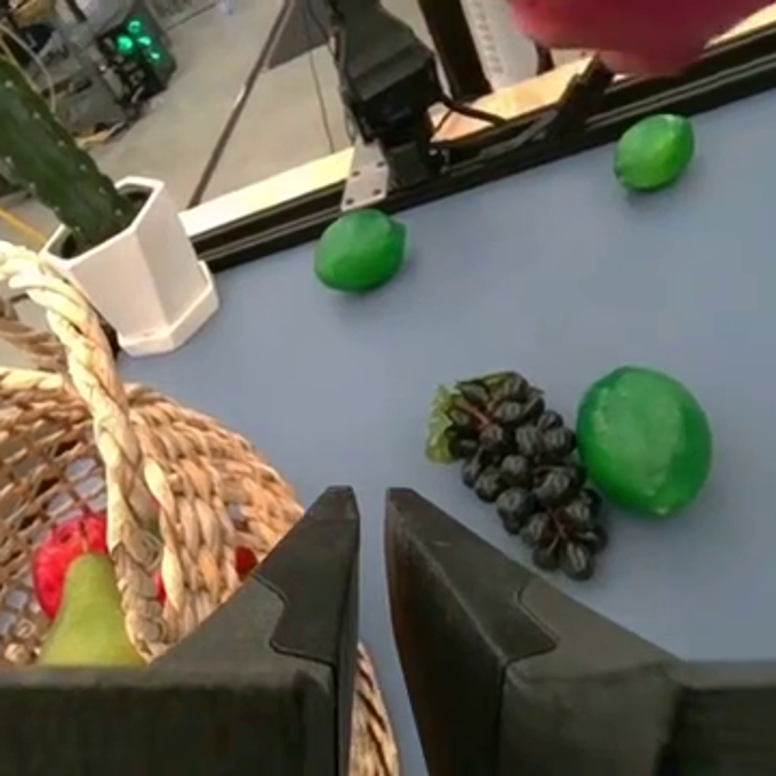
1. A curtain drawn sideways across the camera's view hides the pear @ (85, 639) sooner than the lime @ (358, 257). Was it drawn from the left or right?
left
2. To tow the pear further from the centre of the photo, which side of it should the rope be tied to, right or left?
left
